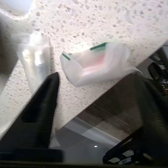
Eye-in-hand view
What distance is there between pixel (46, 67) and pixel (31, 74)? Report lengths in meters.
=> 0.025 m
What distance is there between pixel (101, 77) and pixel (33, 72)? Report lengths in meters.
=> 0.090 m
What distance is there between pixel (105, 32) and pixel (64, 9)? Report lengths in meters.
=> 0.046 m
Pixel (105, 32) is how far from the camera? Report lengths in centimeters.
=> 15.9 cm
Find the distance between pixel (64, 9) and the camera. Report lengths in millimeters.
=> 149 mm
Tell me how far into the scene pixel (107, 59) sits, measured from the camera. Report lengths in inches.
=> 5.7 in
